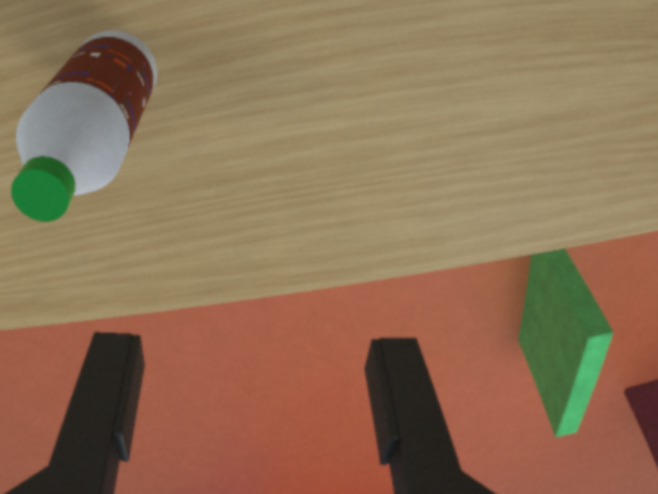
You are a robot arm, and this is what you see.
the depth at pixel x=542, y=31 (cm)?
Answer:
38.9 cm
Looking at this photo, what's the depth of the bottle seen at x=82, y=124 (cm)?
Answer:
26.4 cm
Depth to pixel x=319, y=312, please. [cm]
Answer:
183.5 cm
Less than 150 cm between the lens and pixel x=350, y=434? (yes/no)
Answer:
No
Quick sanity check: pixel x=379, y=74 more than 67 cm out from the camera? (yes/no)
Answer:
No
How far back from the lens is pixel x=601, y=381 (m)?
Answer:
2.271 m
